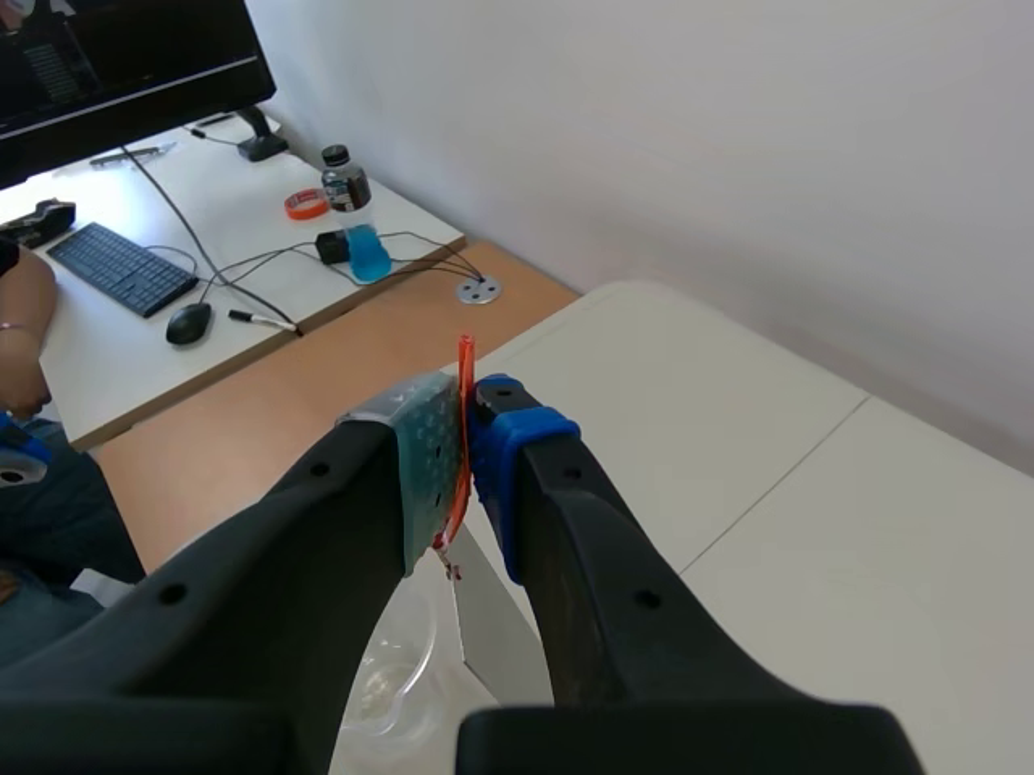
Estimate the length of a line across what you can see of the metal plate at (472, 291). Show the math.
Real span ≈ 7.2 cm
Edges: (458, 295), (501, 286)
Span in pixels = √((501 − 458)² + (295 − 286)²) = 44 px
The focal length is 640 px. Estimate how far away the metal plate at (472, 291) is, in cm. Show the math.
Depth = focal length × real span / span in pixels = 640 × 7.2 / 44 = 104.7 cm
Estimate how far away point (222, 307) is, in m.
1.072
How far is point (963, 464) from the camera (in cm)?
46.4
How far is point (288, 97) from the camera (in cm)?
151.4
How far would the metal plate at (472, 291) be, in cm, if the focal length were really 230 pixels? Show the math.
Depth = focal length × real span / span in pixels = 230 × 7.2 / 44 = 37.6 cm
